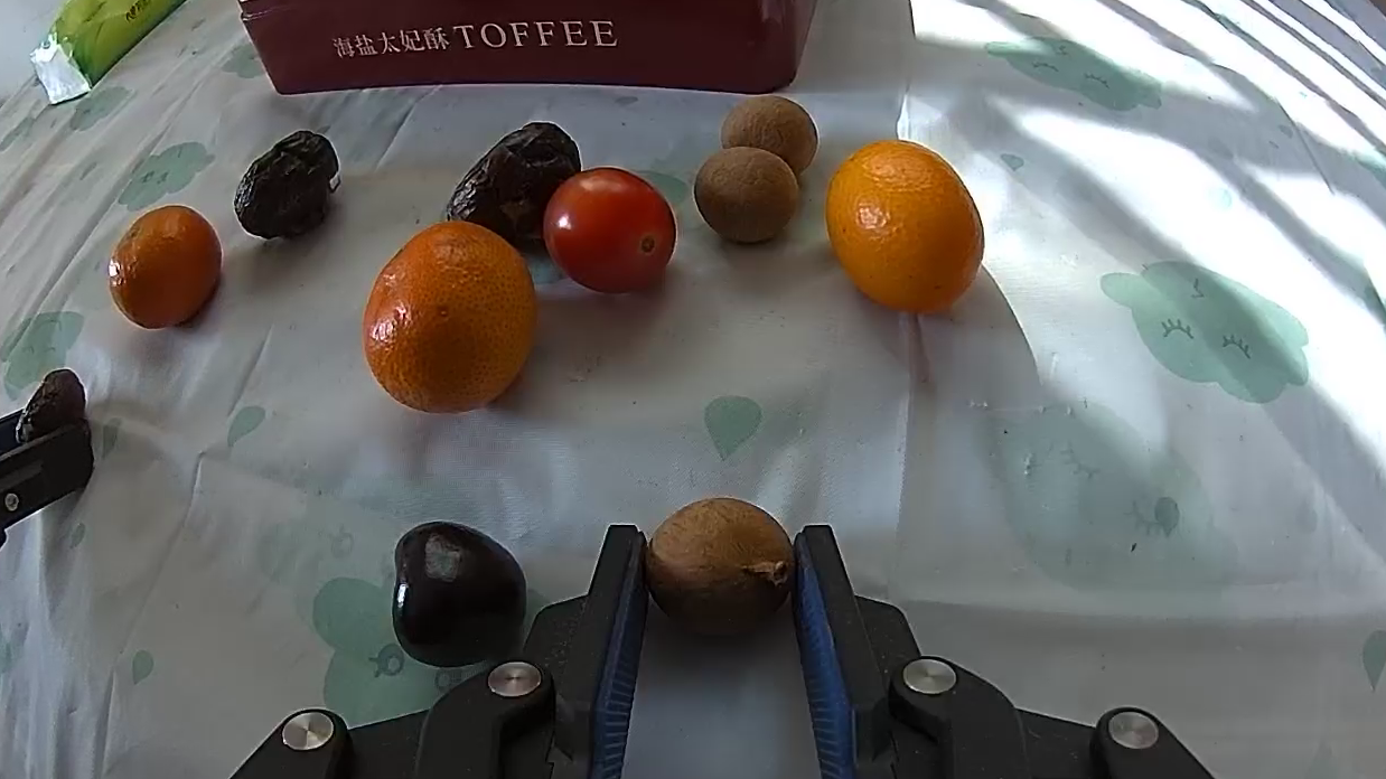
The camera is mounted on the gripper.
Prompt: How wide is the red tomato near 609,231 where the fingers would close on it?
Options: 5cm | 3cm | 2cm
Response: 3cm

Prompt: checking depth order, the tablecloth near 1169,396 or the dark glossy fruit near 458,592 nearer the camera?
Options: the dark glossy fruit | the tablecloth
Response: the dark glossy fruit

Prompt: checking depth order, the open red toffee tin near 542,44 or the small brown round fruit near 721,566 nearer the camera?
Options: the open red toffee tin | the small brown round fruit
Response: the small brown round fruit

